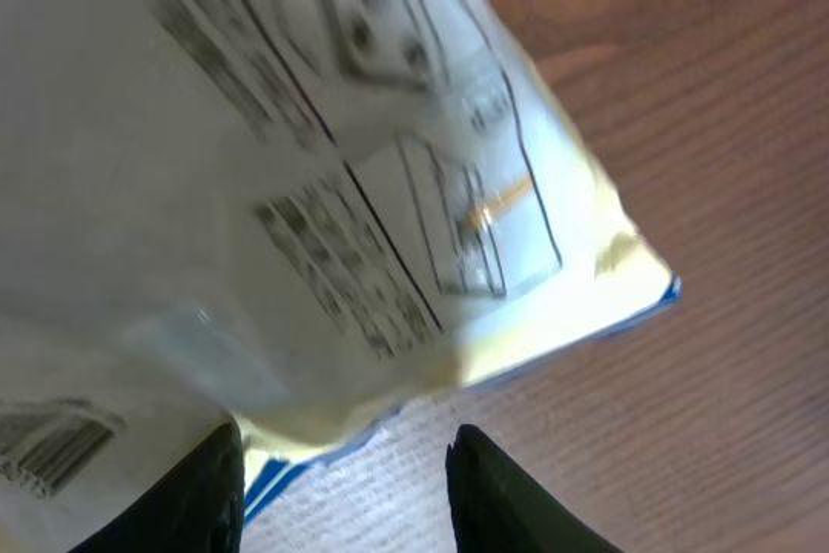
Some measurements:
How deep is the white printed packet at column 249, row 209 relative to the fingertips, in the gripper's pointing direction? (in cm) Roughly is fine.
Answer: Approximately 3cm
how much sideways and how much vertical for the gripper to target the white printed packet at column 249, row 209
(in cm) Roughly is fine.
Answer: 2cm to the left, 4cm up
